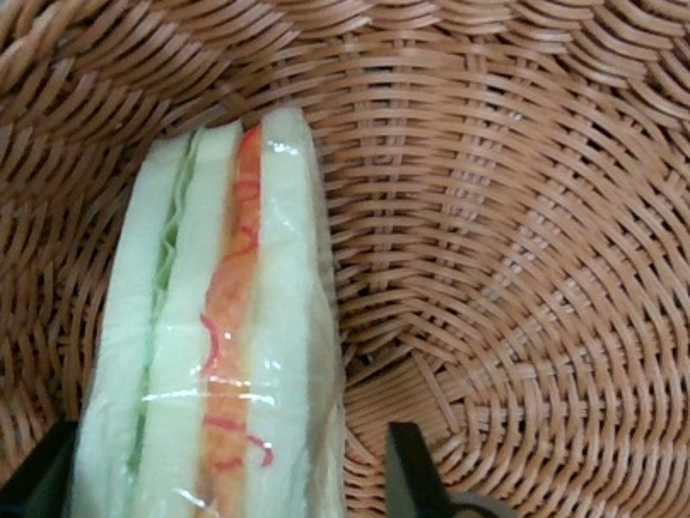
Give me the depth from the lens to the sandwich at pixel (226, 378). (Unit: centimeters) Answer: About 13.4 centimeters.
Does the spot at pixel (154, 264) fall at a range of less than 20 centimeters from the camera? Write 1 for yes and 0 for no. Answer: 1
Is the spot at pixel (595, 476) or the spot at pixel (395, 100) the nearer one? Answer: The spot at pixel (395, 100).
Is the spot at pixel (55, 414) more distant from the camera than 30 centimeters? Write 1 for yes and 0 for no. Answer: 0
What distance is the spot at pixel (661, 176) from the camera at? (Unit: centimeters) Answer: About 19.0 centimeters.
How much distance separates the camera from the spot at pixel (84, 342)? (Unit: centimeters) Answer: About 20.6 centimeters.
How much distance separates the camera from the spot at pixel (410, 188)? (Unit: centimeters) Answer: About 18.7 centimeters.
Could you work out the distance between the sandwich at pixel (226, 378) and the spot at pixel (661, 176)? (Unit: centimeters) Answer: About 13.3 centimeters.
